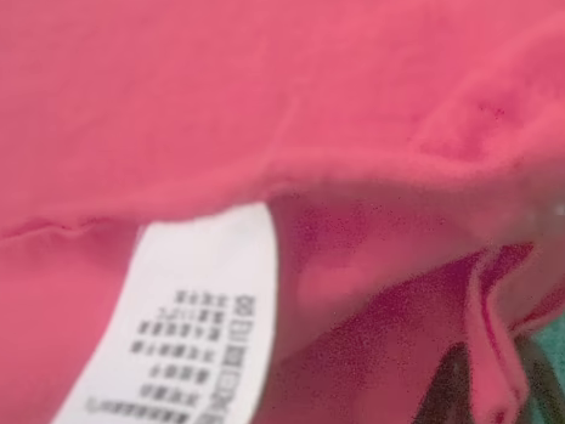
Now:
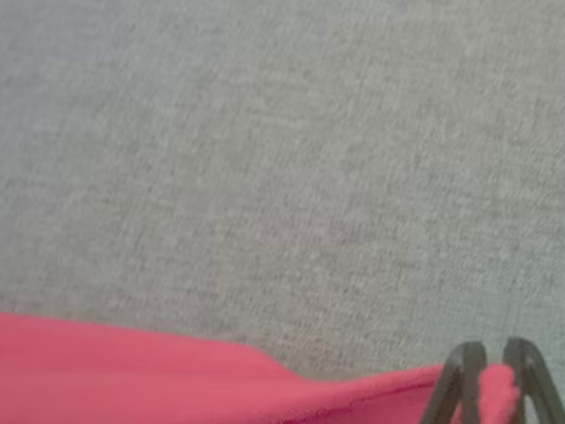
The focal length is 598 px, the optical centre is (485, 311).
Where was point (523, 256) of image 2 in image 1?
out of view
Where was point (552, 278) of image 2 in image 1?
out of view
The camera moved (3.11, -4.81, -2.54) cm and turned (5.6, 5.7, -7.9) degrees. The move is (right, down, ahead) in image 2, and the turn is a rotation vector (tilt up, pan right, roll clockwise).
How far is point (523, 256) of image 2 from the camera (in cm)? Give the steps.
Same point in image 1: out of view, so can't triangulate
Depth ≈ 15.2 cm
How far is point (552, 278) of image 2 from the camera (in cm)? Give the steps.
Same point in image 1: out of view, so can't triangulate
Depth ≈ 14.9 cm
